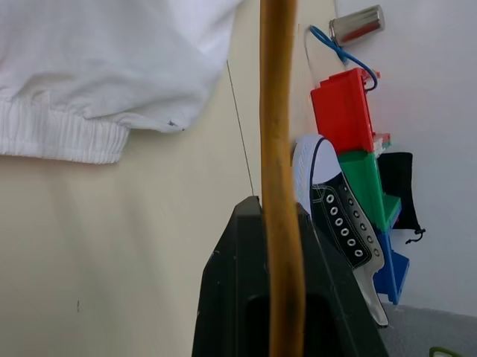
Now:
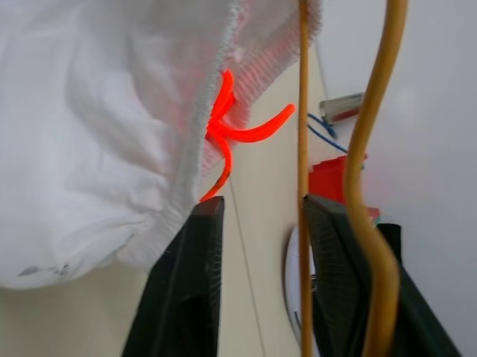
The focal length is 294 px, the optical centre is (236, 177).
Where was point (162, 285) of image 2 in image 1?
on the gripper
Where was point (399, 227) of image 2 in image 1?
[410, 155]
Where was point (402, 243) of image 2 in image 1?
[411, 173]
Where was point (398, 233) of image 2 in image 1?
[409, 161]
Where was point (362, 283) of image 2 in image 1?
on the gripper
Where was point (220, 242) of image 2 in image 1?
on the gripper
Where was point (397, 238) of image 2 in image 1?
[407, 166]
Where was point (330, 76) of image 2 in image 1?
out of view
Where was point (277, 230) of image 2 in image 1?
hidden
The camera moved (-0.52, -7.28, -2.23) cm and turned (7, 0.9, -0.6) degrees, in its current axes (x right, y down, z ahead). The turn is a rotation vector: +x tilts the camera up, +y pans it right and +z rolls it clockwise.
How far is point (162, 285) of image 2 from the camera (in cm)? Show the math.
Match in image 1: it moves with the camera, so can't triangulate
Depth ≈ 6.0 cm
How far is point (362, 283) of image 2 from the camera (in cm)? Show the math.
Match in image 1: it moves with the camera, so can't triangulate
Depth ≈ 5.8 cm
